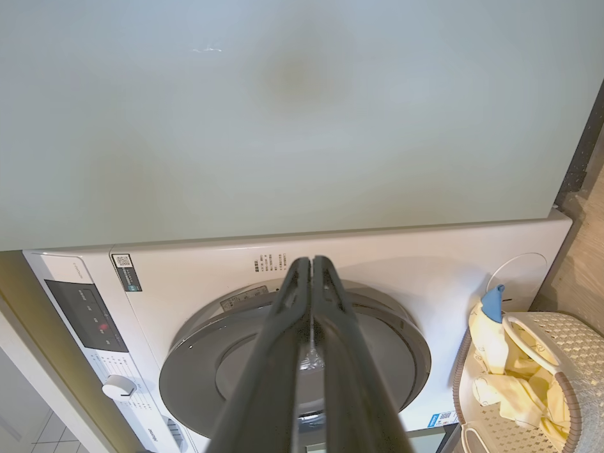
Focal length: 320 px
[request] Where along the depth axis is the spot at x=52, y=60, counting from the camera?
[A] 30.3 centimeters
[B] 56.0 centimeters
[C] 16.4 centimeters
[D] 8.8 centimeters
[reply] A
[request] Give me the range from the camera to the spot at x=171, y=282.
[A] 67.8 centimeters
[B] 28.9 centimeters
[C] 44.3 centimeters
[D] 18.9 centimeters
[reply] C
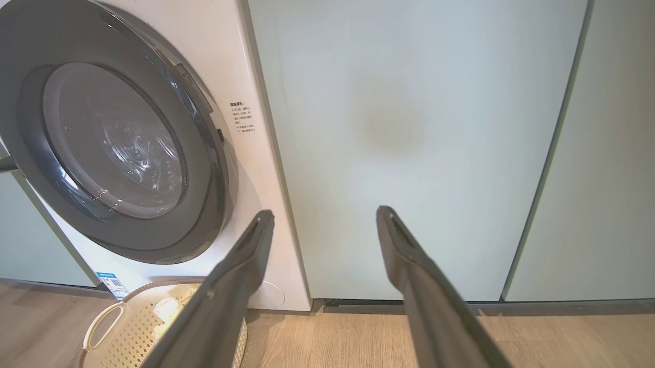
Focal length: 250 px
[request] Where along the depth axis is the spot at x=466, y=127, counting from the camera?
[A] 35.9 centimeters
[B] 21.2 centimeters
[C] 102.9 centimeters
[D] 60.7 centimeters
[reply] A
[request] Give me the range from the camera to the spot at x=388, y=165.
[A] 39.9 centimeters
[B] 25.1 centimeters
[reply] A
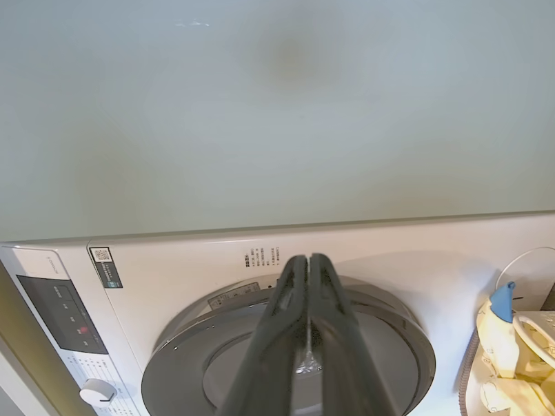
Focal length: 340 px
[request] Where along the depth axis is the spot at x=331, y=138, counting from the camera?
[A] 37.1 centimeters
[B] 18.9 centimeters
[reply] A
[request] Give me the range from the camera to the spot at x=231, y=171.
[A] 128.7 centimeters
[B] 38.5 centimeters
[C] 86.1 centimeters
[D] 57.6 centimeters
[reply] B
